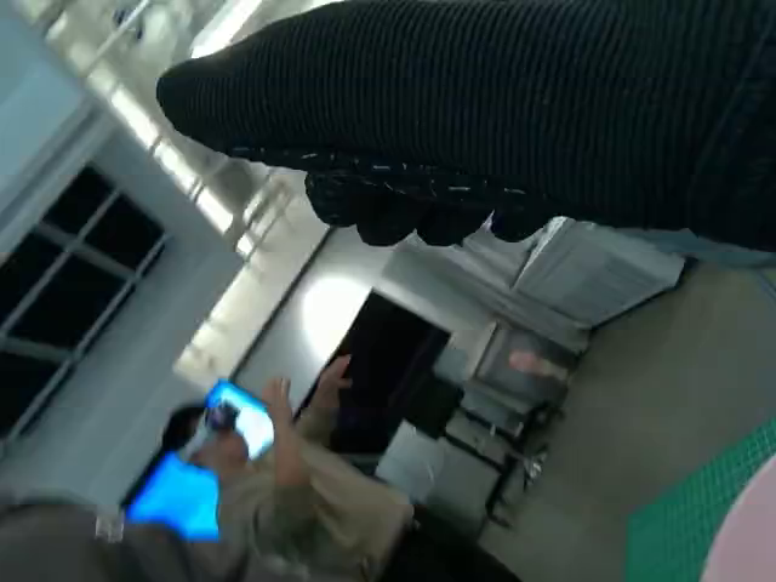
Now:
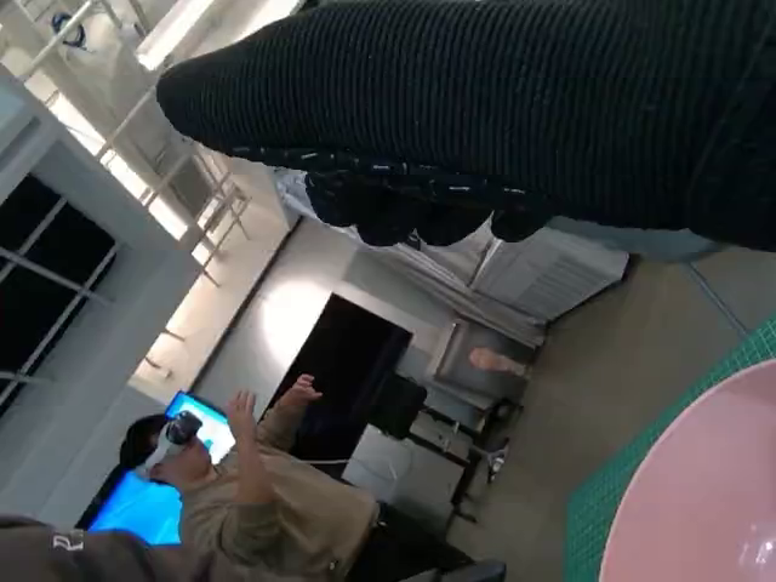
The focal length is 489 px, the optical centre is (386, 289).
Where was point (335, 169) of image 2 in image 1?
on the gripper
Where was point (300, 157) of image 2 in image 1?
on the gripper
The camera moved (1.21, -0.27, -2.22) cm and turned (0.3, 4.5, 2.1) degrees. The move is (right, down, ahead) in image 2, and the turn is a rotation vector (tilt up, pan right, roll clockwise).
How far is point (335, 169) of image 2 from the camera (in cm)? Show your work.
Same point in image 1: it moves with the camera, so can't triangulate
Estimated depth ≈ 8.9 cm
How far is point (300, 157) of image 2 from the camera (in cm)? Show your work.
Same point in image 1: it moves with the camera, so can't triangulate
Estimated depth ≈ 8.9 cm
